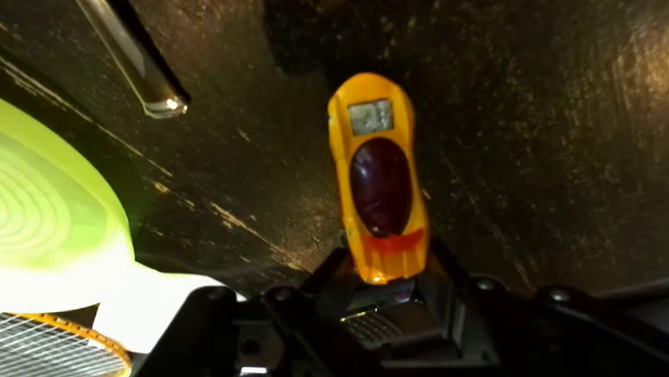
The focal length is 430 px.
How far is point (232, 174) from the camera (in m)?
0.203
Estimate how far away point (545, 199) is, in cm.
21.6
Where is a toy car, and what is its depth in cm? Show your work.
Position in the image: (379, 177)
Edges: (363, 73), (393, 279)
Apparent size = √((393 - 363)² + (279 - 73)²) = 208 px
Real size ≈ 6.9 cm
Depth = focal length × real size / apparent size = 430 × 6.9 / 208 = 14.3 cm
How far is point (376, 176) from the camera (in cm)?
13.7
